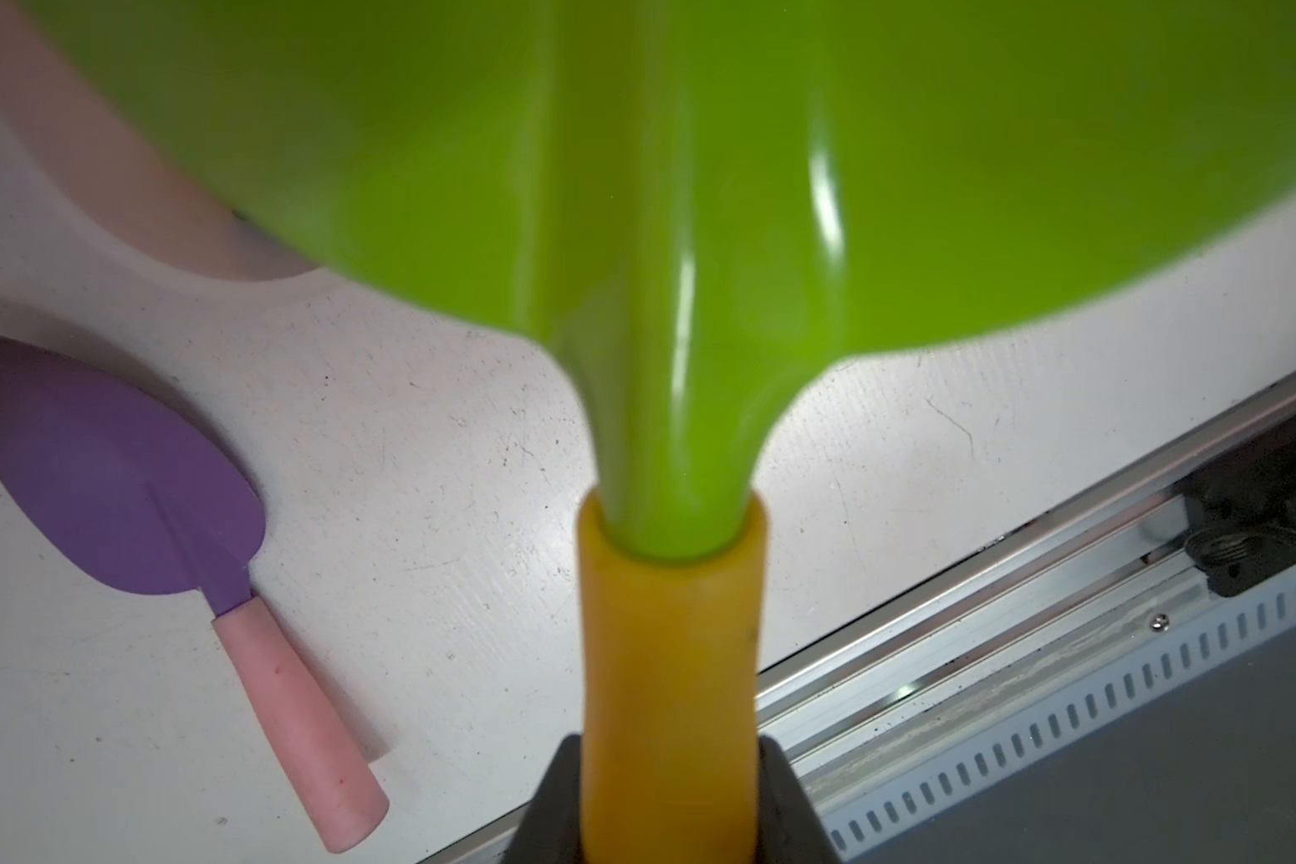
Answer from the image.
Report the point-to-point distance between the purple shovel at column 121, row 483 and the pink handle at column 317, row 750.
Options: 5.3 cm | 2.4 cm | 11.7 cm
=> 11.7 cm
How long do you think the pink handle is?
Options: 6.5 cm | 15.3 cm | 4.2 cm | 10.0 cm
=> 10.0 cm
